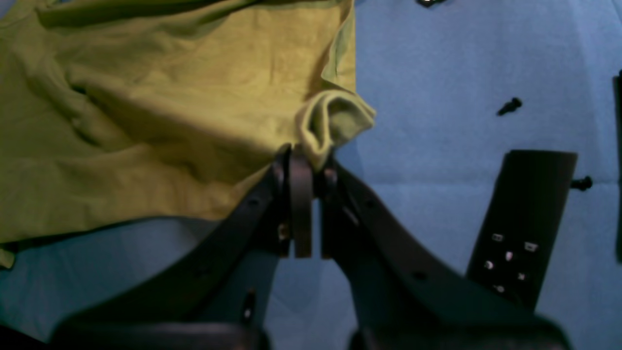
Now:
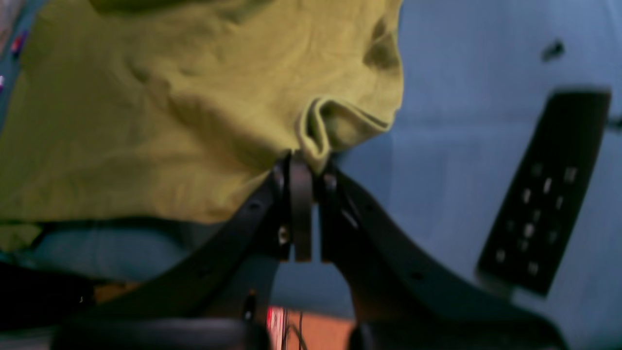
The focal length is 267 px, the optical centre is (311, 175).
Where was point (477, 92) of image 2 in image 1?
[438, 148]
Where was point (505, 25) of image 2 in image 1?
[462, 80]
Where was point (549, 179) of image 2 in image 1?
[510, 244]
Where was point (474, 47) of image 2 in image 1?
[434, 101]
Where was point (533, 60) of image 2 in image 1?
[491, 117]
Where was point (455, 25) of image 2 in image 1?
[415, 77]
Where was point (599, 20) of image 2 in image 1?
[550, 78]
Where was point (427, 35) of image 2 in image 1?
[388, 87]
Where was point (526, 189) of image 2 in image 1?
[489, 254]
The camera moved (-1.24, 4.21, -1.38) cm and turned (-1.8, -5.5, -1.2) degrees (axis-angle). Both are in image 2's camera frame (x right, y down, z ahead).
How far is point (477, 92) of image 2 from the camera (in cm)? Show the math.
In image 1: (438, 148)
Lens distortion: small
Corrected for the turn = (438, 148) rotated by (1.8, 5.5, 1.2) degrees = (472, 141)
Shift in y = 141 - 92 = 49 px
Pixels from centre = 141 - 175 = -34 px
Depth = (focal length × move down - pixels from centre × move ahead) / shift = (267 × 4.21 - (-34) × (-1.38)) / 49 = (1124.07 - 46.92) / 49 = 1077.15 / 49 = 22.0 cm
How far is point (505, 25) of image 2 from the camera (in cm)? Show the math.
In image 1: (462, 80)
Lens distortion: small
Corrected for the turn = (462, 80) rotated by (1.8, 5.5, 1.2) degrees = (502, 68)
Shift in y = 68 - 25 = 43 px
Pixels from centre = 68 - 175 = -107 px
Depth = (focal length × move down - pixels from centre × move ahead) / shift = (267 × 4.21 - (-107) × (-1.38)) / 43 = (1124.07 - 147.66) / 43 = 976.41 / 43 = 22.7 cm
